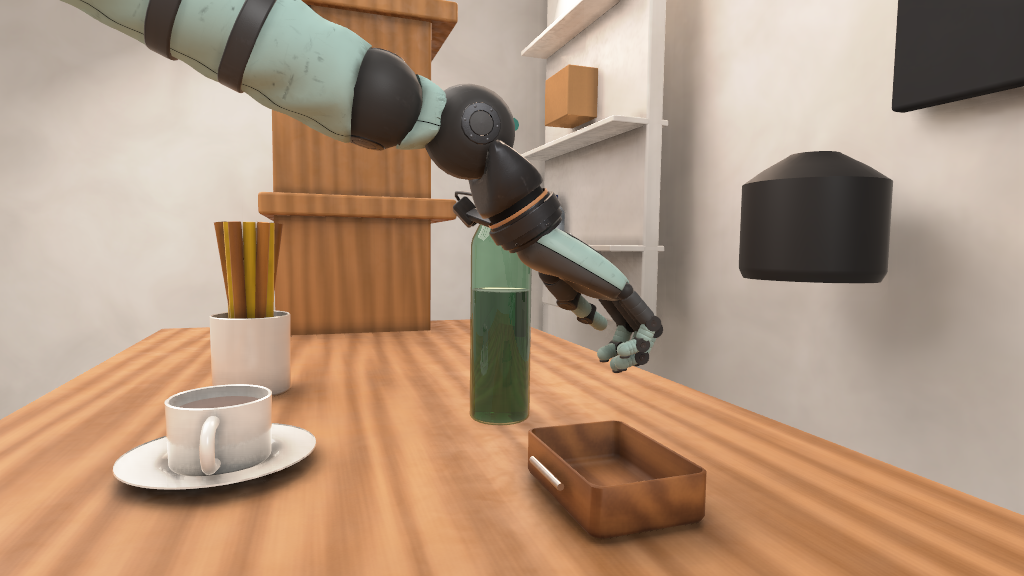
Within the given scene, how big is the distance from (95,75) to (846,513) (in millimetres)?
3063

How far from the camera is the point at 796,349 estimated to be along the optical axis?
1.525 m

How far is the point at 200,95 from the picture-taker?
8.478 feet

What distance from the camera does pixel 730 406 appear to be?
0.772 m

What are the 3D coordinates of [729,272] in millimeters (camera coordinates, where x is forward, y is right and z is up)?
(1767, 673, 48)

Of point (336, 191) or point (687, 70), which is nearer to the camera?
point (336, 191)

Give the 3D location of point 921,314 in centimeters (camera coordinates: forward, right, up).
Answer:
(121.0, 86.8, -5.6)

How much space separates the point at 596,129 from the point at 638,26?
13.61 inches

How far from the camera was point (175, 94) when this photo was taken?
8.373 ft

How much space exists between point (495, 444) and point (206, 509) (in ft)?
0.902

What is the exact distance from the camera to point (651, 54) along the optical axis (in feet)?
5.850

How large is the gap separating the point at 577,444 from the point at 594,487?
5.65 inches

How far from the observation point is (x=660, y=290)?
6.956 feet

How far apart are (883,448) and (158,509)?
141.5cm

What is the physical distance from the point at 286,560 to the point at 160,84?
2787 mm

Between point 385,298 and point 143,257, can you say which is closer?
point 385,298

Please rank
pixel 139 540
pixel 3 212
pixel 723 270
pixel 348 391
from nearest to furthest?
pixel 139 540, pixel 348 391, pixel 723 270, pixel 3 212

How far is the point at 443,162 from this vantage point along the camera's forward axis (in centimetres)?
45.7

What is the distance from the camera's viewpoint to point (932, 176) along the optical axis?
1.185 meters

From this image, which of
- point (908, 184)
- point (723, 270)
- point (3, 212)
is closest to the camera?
point (908, 184)

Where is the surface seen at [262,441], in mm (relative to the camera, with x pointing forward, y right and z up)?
(532, -233, -143)

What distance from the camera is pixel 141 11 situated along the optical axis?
359 millimetres
